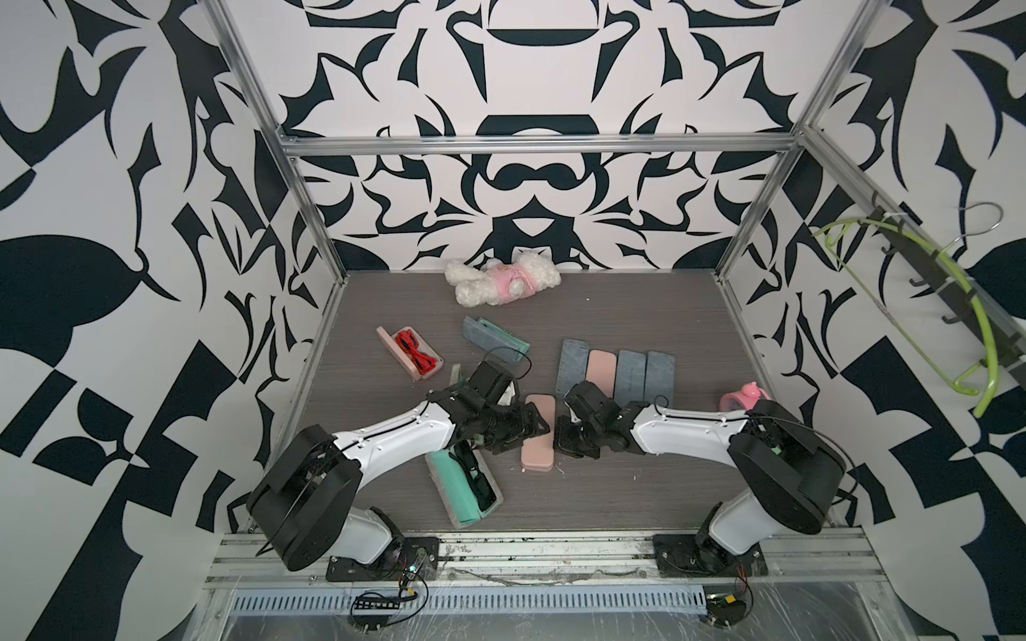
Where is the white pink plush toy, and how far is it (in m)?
(496, 282), 1.078 m
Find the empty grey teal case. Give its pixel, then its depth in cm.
(499, 341), 97.4 cm
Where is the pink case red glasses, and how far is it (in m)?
(421, 361), 1.017 m
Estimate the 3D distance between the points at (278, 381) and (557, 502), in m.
0.698
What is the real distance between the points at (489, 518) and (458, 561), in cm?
9.0
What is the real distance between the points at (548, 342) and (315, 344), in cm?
64.4
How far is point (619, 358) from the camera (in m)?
1.002
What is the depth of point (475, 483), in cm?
81.8
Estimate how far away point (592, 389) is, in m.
0.722
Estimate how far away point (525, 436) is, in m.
0.734
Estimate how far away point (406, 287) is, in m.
1.244
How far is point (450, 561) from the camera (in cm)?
75.9
